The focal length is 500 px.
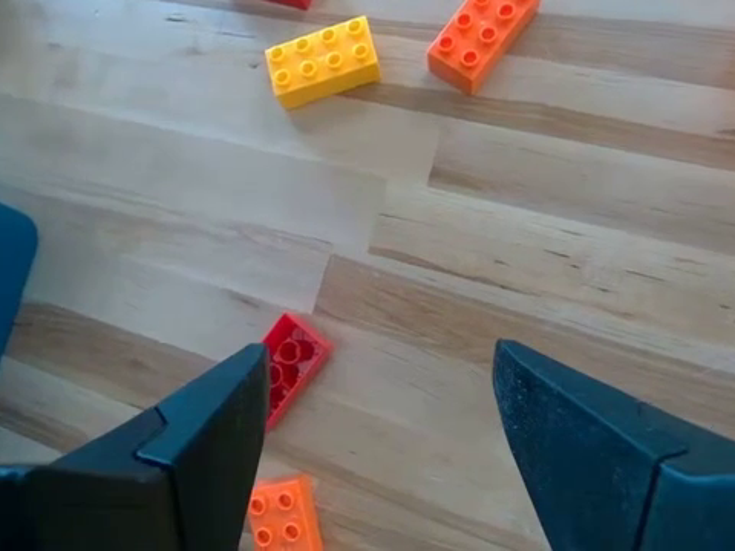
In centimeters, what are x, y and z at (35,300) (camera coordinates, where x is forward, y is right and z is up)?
(32.6, -22.7, -1.7)

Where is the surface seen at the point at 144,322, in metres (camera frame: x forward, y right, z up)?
(0.311, -0.143, -0.030)

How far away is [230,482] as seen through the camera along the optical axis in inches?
3.04

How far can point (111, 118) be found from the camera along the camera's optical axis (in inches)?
13.20

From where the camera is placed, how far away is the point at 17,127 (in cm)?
34.7

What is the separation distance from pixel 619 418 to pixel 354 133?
26.2 cm

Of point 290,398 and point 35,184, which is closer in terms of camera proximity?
point 290,398

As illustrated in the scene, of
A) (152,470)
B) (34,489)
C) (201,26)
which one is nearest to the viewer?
(34,489)

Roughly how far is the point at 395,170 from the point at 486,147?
54 mm

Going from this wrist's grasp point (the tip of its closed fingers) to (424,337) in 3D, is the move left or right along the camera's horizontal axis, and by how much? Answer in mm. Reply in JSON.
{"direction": "right", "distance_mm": 27}

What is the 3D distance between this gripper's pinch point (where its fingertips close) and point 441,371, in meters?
0.18

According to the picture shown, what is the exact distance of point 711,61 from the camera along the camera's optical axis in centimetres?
28.1

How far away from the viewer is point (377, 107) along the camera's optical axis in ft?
1.00

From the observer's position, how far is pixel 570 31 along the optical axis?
295 mm

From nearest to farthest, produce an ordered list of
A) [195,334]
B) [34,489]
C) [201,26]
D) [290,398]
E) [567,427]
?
1. [34,489]
2. [567,427]
3. [290,398]
4. [195,334]
5. [201,26]

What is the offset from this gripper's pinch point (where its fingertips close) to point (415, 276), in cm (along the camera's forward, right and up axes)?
(18.0, 2.3, 1.8)

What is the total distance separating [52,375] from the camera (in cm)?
31.6

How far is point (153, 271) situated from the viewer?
315mm

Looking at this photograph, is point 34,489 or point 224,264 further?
point 224,264

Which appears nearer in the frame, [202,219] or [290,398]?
[290,398]

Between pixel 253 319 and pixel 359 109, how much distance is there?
14.5 cm

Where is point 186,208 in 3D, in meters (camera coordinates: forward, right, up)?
(0.317, -0.118, 0.043)

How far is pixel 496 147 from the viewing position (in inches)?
11.51

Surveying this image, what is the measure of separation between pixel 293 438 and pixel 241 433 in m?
0.22

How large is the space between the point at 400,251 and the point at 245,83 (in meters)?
0.15

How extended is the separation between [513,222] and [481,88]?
0.276 ft

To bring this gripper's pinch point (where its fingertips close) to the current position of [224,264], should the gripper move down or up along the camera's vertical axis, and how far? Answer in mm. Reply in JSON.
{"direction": "up", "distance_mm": 26}
